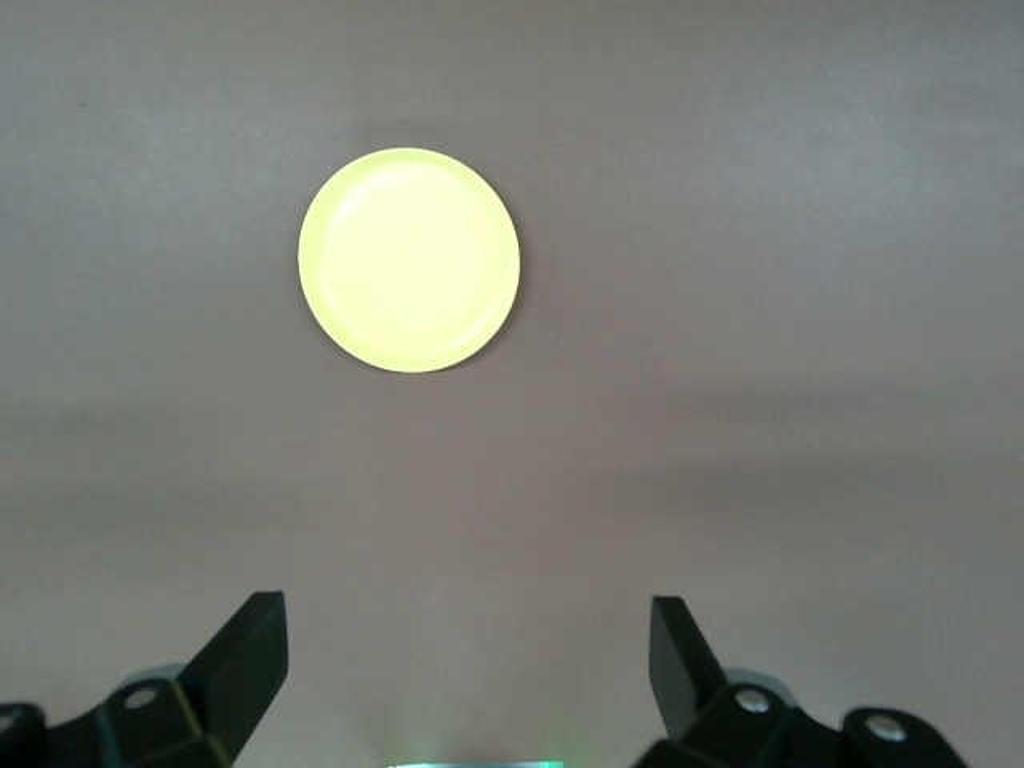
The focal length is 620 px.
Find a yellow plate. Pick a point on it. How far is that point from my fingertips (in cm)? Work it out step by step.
Where the fingertips would meet: pixel (475, 611), depth ≈ 16.4 cm
Yellow plate: pixel (410, 258), depth ≈ 53.2 cm
Ahead = object depth - fingertip depth = 53.2 - 16.4 = 36.8 cm
Right of the fingertips ≈ -8.0 cm
Down from the fingertips ≈ -17.0 cm
Distance = sqrt(ahead^2 + right^2 + down^2) = sqrt(36.8^2 + (-8.0)^2 + (-17.0)^2) = 41.3 cm
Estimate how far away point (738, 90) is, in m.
0.513
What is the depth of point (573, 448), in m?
0.576
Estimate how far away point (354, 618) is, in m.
0.608
